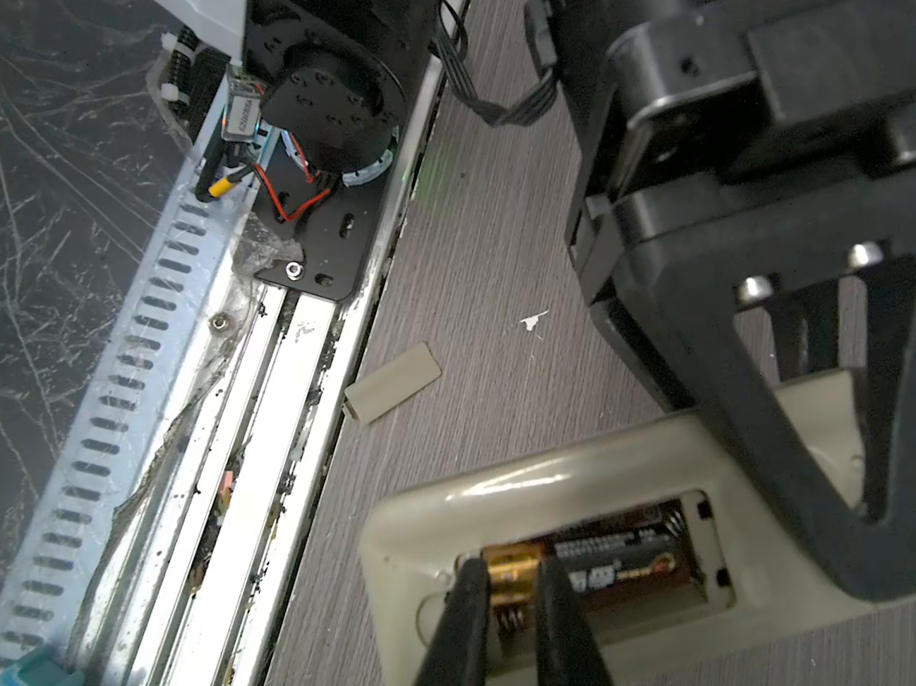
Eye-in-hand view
1. Judging by the photo, is the compartment cover located at (393, 380) more to the left or more to the right than the remote control? Format: JSON
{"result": "left"}
2. Express, in the camera's frame, the shift needed to bring the remote control located at (566, 475) to the location of the seated battery located at (624, 567): left/right, up/down, forward/back. In cm, please. Positive means left and up and forward. Format: JSON
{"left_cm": -1, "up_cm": -2, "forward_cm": 0}
3. Say whether the compartment cover located at (393, 380) appears up or down from the seated battery in the image. Format: JSON
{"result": "up"}
4. moving the gripper 37 centimeters forward: do the fingertips end up short of the compartment cover located at (393, 380)? Format: JSON
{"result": false}
